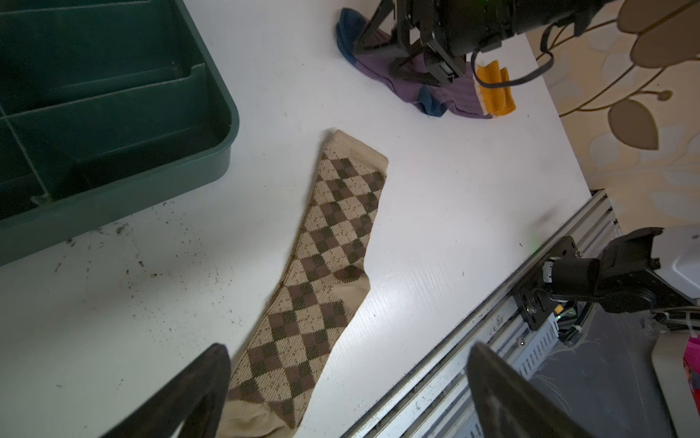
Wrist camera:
Operator: Would a 30cm advance of the TCP along its approach vector fall short of the green divided tray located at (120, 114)? Return a boolean.
Robot: false
Operator: For alignment with the green divided tray, how should the TCP move sideways and vertically in the tool frame? Report lengths in centimetres.
Robot: left: 16.7cm and up: 7.1cm
Operator: Give the straight-line distance between the sock located at (324, 286) and the tool tip. Report lengths in centimetres.
Robot: approx. 16.5cm
